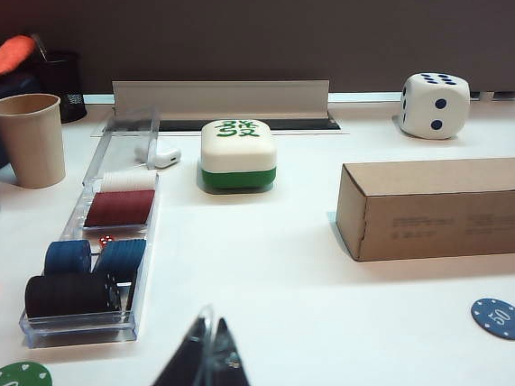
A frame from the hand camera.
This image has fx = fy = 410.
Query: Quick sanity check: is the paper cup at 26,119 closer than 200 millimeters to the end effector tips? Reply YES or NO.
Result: NO
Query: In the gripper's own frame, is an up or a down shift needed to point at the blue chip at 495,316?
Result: down
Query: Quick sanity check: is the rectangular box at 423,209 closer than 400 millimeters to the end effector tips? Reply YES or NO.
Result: YES
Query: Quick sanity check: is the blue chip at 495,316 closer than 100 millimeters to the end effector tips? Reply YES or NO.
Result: NO
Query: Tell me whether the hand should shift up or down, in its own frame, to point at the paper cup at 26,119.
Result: down
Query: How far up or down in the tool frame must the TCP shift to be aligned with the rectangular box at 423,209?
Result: down 118 millimeters
